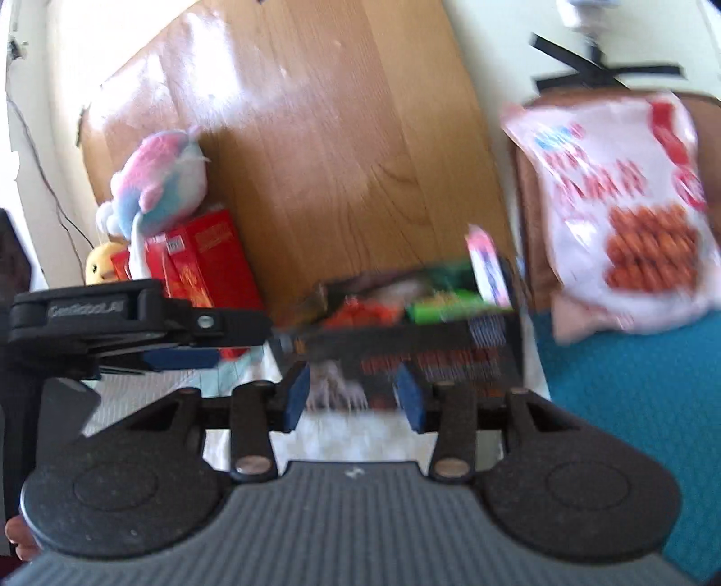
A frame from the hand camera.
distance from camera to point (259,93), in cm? 36.9 centimetres
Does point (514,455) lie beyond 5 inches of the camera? no
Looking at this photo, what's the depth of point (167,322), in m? 0.103 metres
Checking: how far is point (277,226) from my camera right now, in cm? 44.7 centimetres
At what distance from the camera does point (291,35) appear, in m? 0.322 metres
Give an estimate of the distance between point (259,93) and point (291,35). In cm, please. 8.9 centimetres
